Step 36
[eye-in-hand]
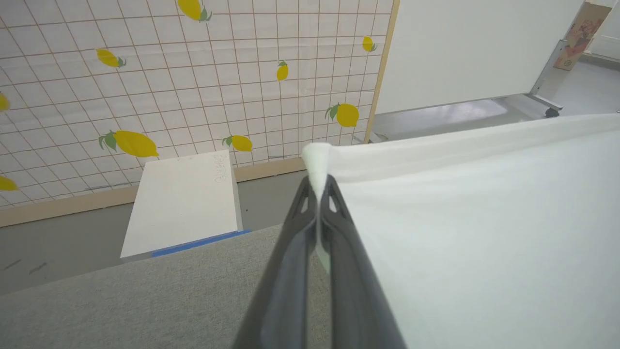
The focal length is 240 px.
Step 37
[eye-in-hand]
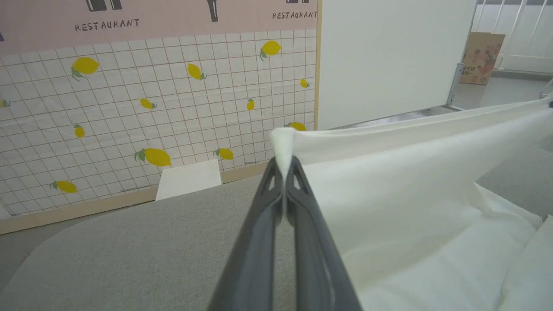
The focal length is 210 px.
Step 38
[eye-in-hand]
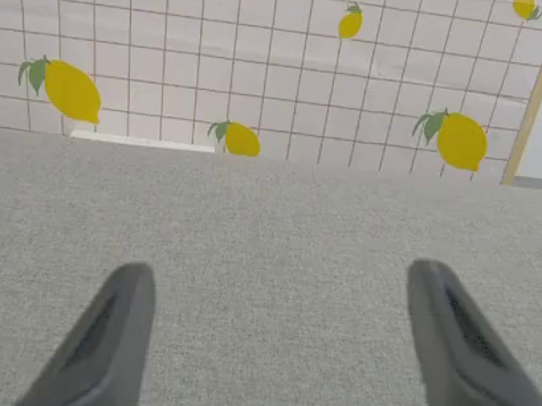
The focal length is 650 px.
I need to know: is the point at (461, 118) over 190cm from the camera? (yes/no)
No
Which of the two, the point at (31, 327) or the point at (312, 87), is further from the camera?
The point at (312, 87)
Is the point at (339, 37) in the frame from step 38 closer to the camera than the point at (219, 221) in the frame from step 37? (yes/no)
No
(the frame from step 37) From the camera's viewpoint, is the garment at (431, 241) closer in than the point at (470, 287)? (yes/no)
No
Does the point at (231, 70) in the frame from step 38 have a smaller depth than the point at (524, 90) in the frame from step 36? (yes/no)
Yes
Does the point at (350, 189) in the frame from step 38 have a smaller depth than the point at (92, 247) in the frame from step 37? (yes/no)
No
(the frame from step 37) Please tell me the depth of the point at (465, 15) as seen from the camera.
118cm
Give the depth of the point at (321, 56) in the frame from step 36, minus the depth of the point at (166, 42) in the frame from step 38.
-33cm
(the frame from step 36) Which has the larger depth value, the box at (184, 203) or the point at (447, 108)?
The point at (447, 108)
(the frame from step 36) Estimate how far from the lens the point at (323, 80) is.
65cm
